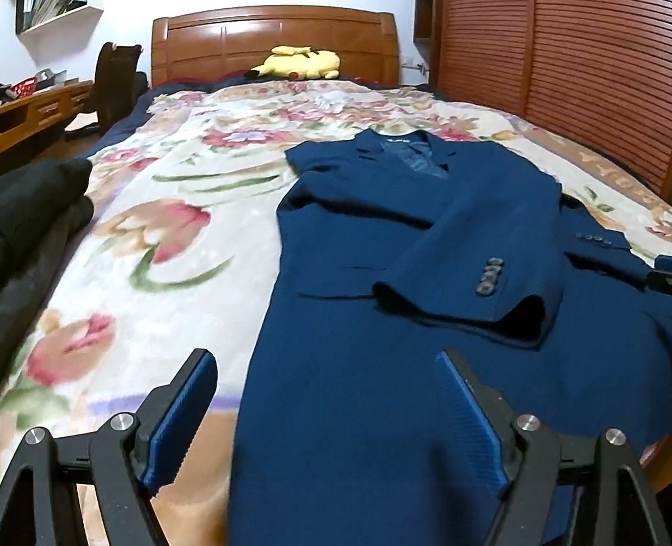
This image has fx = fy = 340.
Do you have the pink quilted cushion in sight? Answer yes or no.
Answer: no
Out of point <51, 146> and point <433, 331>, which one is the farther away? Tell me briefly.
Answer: That would be point <51, 146>.
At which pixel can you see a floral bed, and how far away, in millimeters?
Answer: <159, 252>, 296 millimeters
